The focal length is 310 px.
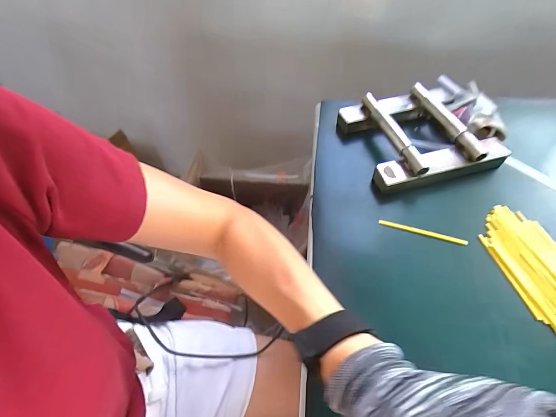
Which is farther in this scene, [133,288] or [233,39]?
[233,39]

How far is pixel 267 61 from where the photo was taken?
4.097 feet

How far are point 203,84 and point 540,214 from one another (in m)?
1.45

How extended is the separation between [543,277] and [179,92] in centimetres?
166.8

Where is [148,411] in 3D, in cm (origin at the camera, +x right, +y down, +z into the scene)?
(-15.4, 24.1, 36.7)

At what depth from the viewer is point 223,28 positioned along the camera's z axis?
3.735ft

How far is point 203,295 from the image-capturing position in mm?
602

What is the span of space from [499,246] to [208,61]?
1.31 meters

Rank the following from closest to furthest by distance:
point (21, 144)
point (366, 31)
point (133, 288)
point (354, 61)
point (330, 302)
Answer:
point (21, 144) < point (330, 302) < point (133, 288) < point (366, 31) < point (354, 61)

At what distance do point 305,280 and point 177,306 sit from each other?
0.36m

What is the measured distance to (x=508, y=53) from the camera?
1.07 metres

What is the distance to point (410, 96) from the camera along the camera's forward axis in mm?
535

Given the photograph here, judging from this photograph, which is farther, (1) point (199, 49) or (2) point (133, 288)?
(1) point (199, 49)

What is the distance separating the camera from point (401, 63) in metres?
1.14

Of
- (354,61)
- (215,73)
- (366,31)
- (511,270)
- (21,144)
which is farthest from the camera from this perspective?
(215,73)

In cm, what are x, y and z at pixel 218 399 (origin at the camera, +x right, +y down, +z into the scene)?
(-8.7, 27.9, 45.2)

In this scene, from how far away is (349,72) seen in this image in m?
1.24

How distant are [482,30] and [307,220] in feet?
2.94

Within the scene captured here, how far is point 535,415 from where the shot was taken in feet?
0.44

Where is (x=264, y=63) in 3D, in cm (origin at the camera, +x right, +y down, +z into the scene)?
(-5.6, -59.6, 127.2)

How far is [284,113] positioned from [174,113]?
65.3 cm

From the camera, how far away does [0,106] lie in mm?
168

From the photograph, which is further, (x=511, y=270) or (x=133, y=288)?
(x=133, y=288)
